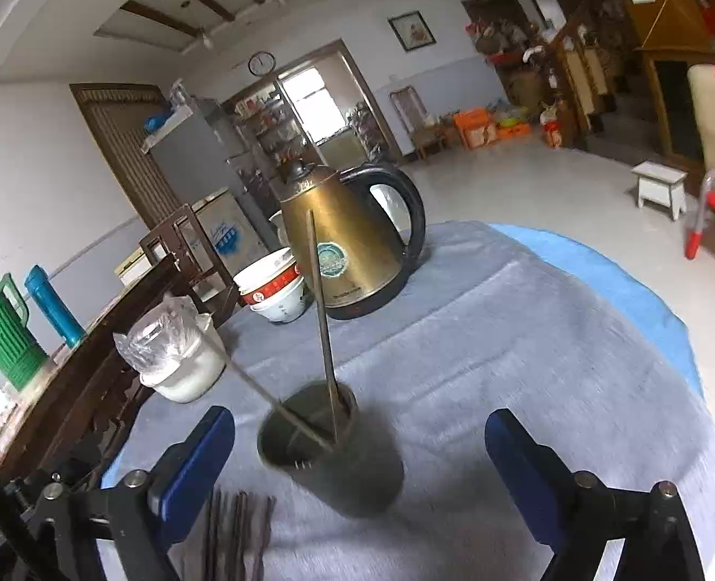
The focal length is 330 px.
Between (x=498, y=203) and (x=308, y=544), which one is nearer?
(x=308, y=544)

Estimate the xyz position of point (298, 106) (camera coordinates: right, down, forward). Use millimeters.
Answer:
(-839, -2645, 4173)

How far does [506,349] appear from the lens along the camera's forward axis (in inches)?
12.19

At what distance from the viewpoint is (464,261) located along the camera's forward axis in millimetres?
483

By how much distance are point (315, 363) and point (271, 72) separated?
4.593m

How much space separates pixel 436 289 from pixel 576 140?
290.0cm

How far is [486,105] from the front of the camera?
3934 millimetres

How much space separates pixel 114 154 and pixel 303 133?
2.736 m

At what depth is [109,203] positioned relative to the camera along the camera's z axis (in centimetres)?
185.3

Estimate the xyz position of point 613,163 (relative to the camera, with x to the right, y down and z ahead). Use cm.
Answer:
(191.0, -99.6, 180.0)

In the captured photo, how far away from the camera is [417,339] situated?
0.389m

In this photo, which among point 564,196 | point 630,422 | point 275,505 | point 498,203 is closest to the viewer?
point 630,422

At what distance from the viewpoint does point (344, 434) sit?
0.190 m

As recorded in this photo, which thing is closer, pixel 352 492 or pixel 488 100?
pixel 352 492

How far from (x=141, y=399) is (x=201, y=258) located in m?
1.115

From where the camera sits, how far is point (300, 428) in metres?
0.228

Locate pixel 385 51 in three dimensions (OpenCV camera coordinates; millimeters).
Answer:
(373, -3243, 3621)

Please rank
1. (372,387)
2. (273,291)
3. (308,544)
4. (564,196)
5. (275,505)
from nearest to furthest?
1. (308,544)
2. (275,505)
3. (372,387)
4. (273,291)
5. (564,196)

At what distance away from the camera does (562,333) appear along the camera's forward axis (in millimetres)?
287

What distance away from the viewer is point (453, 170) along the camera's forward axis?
3146 mm

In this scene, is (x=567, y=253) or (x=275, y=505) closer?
(x=275, y=505)

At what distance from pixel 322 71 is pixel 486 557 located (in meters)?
4.982

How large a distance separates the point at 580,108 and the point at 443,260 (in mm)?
2865
